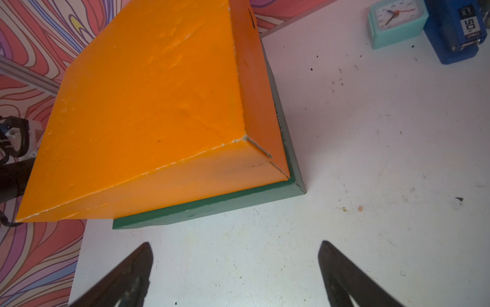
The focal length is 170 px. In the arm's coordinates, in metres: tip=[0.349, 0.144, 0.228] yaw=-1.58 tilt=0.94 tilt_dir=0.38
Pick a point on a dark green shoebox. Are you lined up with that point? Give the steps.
Dark green shoebox: at (281, 190)
Spot straight below the gripper: (300, 235)
Error right in the picture ≈ 0.000 m
Error up in the picture ≈ 0.051 m
Picture right, in the arm's axes = (cos(yaw), sin(yaw)) = (cos(-1.58), sin(-1.58)) = (-0.009, -1.000)
Picture up, in the arm's axes = (-sin(yaw), cos(yaw)) = (1.000, -0.009)
Move = error right × picture right + error up × picture up = 0.000 × (-0.009, -1.000) + 0.051 × (1.000, -0.009) = (0.051, 0.000) m
New position = tip + move = (0.349, 0.144) + (0.051, 0.000) = (0.400, 0.144) m
Distance to move = √(0.051² + 0.000²) = 0.051 m
Lined up (within 0.02 m)? 0.051 ≥ 0.02, so no
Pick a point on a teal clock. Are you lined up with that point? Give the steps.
Teal clock: at (397, 19)
Spot straight below the gripper: (300, 235)
Error right in the picture ≈ 0.187 m
Error up in the picture ≈ 0.294 m
Picture right, in the arm's axes = (cos(yaw), sin(yaw)) = (cos(-1.58), sin(-1.58)) = (-0.009, -1.000)
Picture up, in the arm's axes = (-sin(yaw), cos(yaw)) = (1.000, -0.009)
Move = error right × picture right + error up × picture up = 0.187 × (-0.009, -1.000) + 0.294 × (1.000, -0.009) = (0.292, -0.190) m
New position = tip + move = (0.349, 0.144) + (0.292, -0.190) = (0.641, -0.046) m
Distance to move = √(0.292² + (-0.190)²) = 0.348 m
Lined up (within 0.02 m)? 0.348 ≥ 0.02, so no
